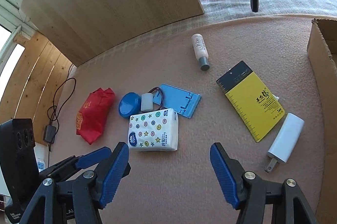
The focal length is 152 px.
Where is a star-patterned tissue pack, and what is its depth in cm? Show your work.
Location: (154, 130)
Edge pixels: (152, 111), (152, 150)
Size in the image = 150 − 111 = 39 px
Physical size ≈ 5.5 cm
Depth = focal length × physical size ÷ size in the image = 152 × 5.5 ÷ 39 = 21.4 cm
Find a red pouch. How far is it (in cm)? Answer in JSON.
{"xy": [94, 115], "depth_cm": 27.4}
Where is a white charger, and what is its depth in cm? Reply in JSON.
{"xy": [286, 139], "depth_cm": 11.1}
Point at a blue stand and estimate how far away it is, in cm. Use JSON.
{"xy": [180, 102], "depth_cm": 22.4}
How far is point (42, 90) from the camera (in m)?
0.48
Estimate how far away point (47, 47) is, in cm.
48.9
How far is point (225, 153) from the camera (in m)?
0.10
